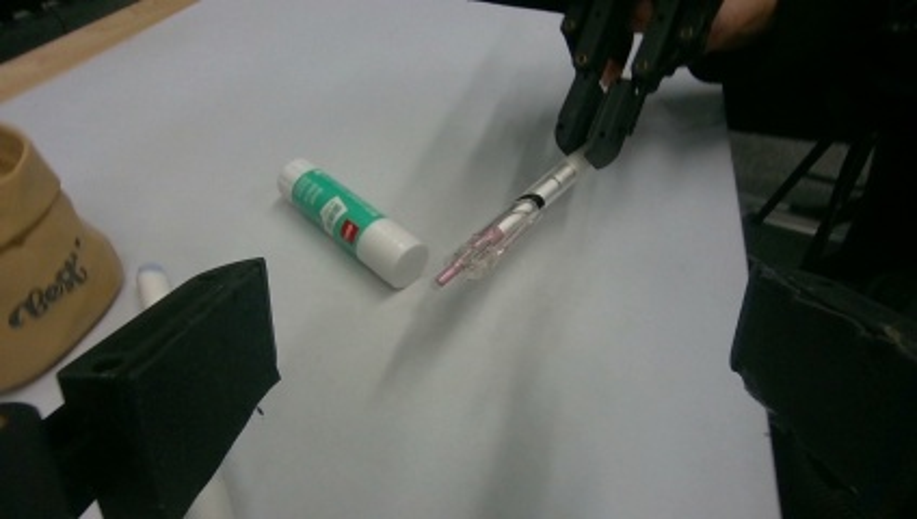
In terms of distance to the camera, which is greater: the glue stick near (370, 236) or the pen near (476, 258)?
The glue stick
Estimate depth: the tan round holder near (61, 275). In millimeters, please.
188 mm
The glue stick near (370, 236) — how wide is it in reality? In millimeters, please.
25 mm
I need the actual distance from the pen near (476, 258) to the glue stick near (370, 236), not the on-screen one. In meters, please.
0.065 m
